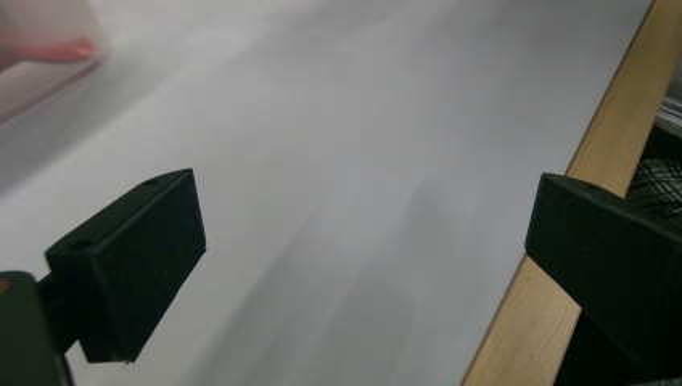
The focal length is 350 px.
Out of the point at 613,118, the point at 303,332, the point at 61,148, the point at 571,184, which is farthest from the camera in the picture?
the point at 613,118

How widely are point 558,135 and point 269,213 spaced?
146 millimetres

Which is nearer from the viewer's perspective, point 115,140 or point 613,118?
point 115,140

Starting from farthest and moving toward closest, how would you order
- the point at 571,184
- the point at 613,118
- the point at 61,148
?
the point at 613,118 > the point at 61,148 > the point at 571,184

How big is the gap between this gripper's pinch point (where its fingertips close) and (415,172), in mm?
53

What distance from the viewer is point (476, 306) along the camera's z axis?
5.11 inches

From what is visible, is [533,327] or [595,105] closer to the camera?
[533,327]

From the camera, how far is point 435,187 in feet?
0.507

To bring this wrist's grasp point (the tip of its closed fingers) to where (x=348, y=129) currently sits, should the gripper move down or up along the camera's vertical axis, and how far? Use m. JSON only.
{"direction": "up", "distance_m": 0.033}

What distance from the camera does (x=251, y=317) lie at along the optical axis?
12.5cm

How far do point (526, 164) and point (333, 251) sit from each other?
3.94 inches

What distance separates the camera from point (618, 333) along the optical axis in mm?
73

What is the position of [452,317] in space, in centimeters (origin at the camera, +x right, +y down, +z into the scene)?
(4.1, 4.5, 12.7)

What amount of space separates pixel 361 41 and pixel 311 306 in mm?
150

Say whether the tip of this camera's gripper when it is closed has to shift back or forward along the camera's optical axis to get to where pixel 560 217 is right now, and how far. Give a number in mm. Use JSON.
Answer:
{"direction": "back", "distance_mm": 26}

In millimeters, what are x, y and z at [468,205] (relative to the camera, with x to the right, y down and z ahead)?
(55, 5, 151)

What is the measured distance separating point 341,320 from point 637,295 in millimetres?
85

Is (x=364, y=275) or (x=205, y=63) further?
(x=205, y=63)

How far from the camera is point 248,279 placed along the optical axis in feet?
0.431

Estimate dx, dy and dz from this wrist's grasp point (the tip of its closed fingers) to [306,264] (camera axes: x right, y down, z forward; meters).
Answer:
(-0.023, 0.026, 0.024)

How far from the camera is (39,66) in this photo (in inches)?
6.22

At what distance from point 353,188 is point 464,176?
51 mm

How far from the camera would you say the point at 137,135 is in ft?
0.533

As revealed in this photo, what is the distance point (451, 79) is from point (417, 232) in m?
0.094

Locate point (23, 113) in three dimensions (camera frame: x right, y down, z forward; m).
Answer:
(-0.152, -0.038, 0.166)

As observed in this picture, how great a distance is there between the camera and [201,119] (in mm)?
169

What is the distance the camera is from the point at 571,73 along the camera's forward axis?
19.6cm
